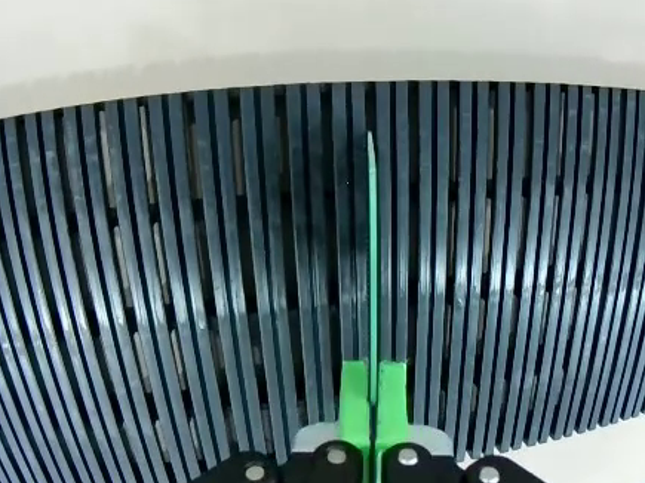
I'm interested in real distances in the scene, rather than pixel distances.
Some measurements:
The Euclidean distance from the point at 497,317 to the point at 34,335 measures 0.20m.
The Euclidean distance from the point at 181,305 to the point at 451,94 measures 0.13m.
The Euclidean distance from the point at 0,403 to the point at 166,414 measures 0.08m.
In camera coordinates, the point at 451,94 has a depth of 0.19m.
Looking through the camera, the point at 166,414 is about 0.21m away.
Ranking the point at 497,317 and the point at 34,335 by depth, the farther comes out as the point at 497,317.
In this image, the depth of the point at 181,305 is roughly 0.20m.
